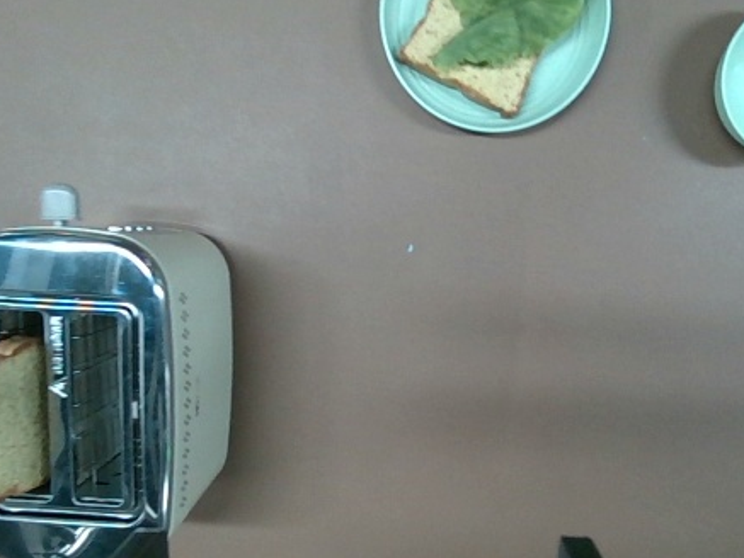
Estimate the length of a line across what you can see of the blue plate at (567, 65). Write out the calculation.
Physical size ≈ 20.0 cm
Edge pixels: (380, 20), (610, 20)
Size in the image = 610 - 380 = 230 px
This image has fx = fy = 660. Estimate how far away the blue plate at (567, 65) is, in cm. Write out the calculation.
Depth = focal length · physical size / size in the image = 660 · 20.0 / 230 = 57.4 cm
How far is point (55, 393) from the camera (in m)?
0.462
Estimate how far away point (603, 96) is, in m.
0.599
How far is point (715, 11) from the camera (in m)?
0.587
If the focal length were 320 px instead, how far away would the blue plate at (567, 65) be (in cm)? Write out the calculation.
Depth = focal length · physical size / size in the image = 320 · 20.0 / 230 = 27.8 cm
